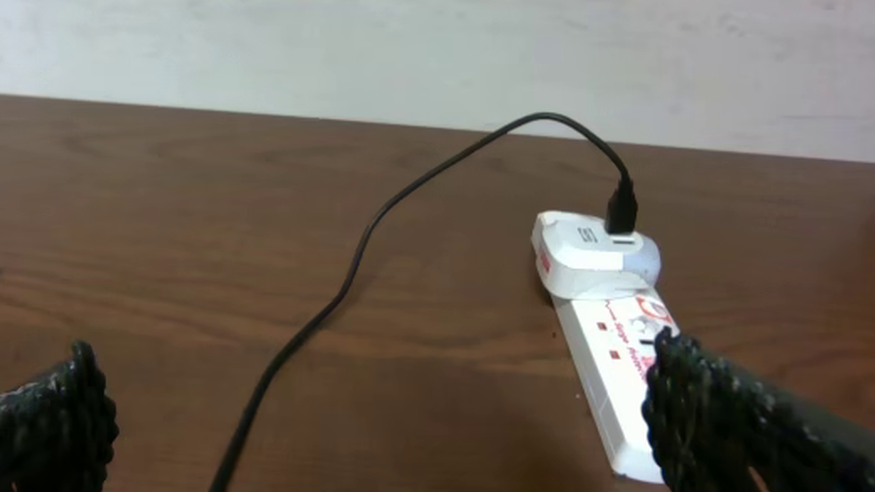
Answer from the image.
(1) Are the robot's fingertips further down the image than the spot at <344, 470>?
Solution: No
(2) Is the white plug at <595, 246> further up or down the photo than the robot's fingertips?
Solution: Up
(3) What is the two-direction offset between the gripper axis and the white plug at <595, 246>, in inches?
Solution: Right by 5.4 inches, then down by 3.5 inches
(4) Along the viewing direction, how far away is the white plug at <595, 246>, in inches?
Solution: 13.0 inches
